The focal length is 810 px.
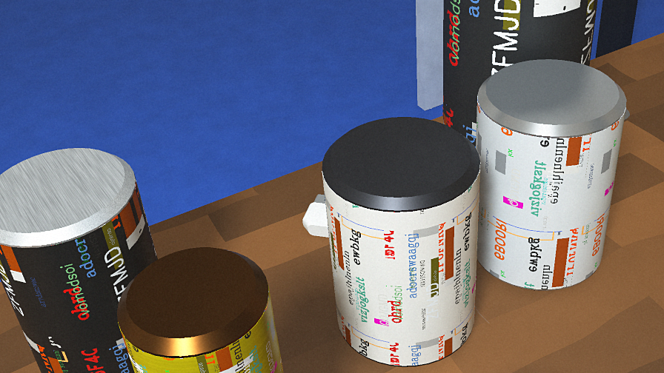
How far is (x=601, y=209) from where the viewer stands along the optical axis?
1.402 feet

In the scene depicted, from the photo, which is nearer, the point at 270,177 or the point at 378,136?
the point at 378,136

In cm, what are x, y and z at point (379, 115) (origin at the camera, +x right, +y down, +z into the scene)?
(11.1, -16.7, 191.9)

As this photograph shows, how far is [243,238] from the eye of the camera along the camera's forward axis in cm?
51.2

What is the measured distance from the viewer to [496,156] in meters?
0.41

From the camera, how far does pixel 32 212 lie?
0.37 meters

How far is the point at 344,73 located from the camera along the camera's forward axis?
209.5cm

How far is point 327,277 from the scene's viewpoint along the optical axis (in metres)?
0.48

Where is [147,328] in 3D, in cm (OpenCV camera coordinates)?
(-6.1, 4.7, 26.9)

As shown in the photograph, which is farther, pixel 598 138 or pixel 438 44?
pixel 438 44

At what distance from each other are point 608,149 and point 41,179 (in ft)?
0.90

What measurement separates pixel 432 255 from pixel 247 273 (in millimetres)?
113

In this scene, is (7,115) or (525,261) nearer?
(525,261)

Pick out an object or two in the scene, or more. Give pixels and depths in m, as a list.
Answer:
- can [403,238]: 0.363 m

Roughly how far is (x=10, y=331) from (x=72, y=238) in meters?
0.14

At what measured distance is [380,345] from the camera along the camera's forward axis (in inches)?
16.08

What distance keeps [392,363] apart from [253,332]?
0.514ft

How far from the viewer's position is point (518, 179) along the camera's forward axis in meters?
0.41
